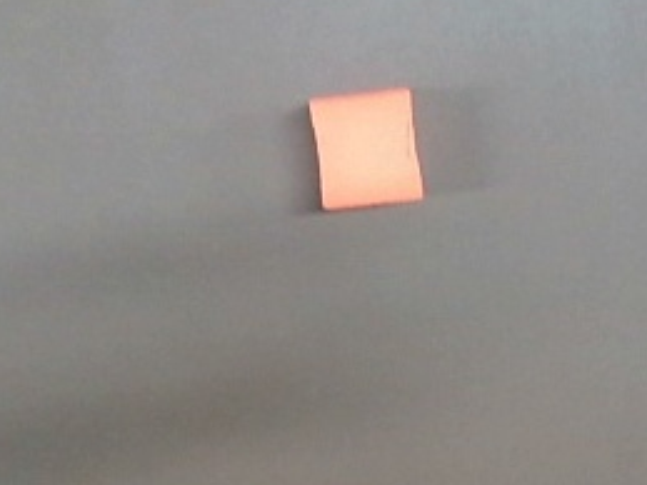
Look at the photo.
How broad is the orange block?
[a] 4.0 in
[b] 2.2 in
[b] 2.2 in
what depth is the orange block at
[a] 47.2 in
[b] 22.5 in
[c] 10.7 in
[b] 22.5 in
